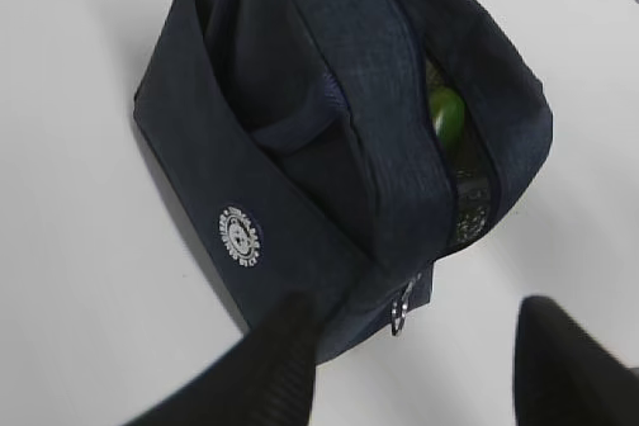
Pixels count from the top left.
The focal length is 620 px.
is it lined up with the bag fabric at 306,47 within 2.4 cm or not
A: No
B: Yes
-> A
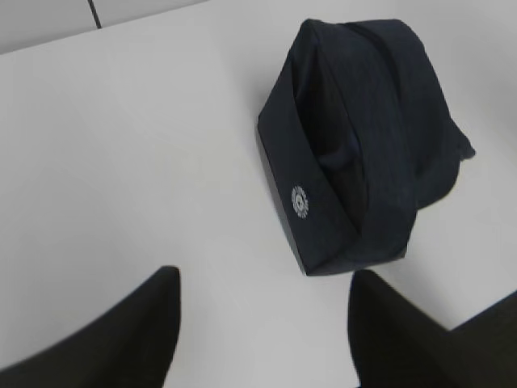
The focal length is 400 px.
is it lined up with the bag fabric at 365,145 within 4 cm or not
A: No
B: Yes
-> A
